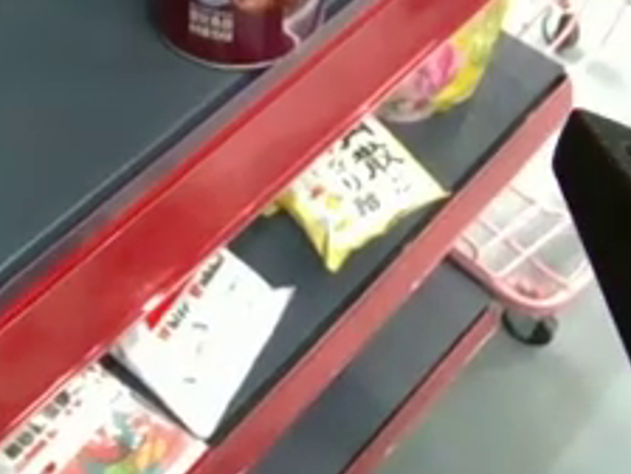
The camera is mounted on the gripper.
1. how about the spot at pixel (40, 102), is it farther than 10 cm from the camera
yes
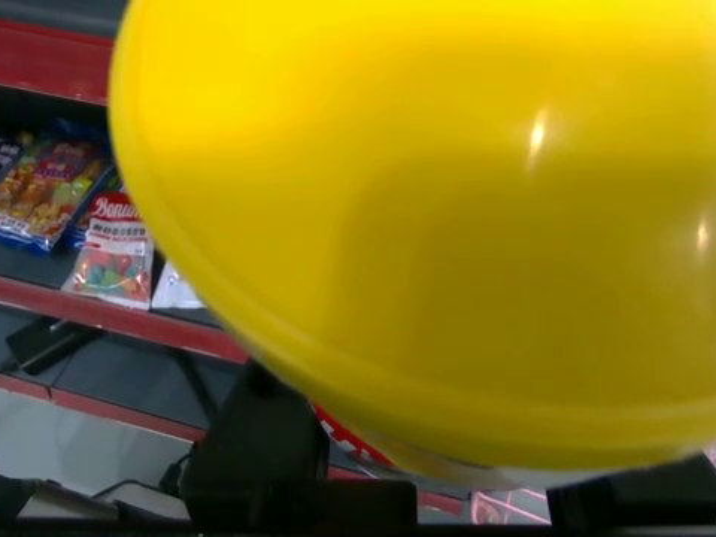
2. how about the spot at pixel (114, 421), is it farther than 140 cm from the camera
no
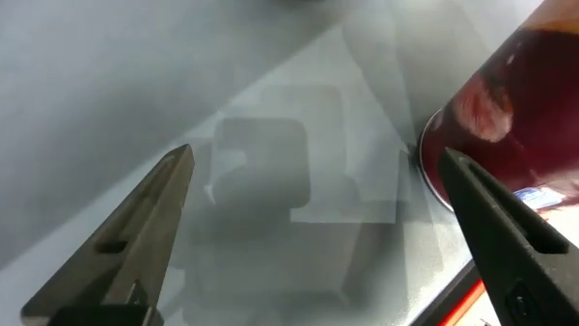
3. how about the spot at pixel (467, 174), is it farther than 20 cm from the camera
no
